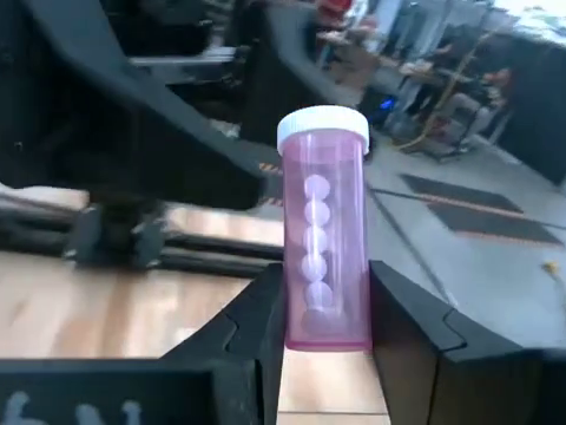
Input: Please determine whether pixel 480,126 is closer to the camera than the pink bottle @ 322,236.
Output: no
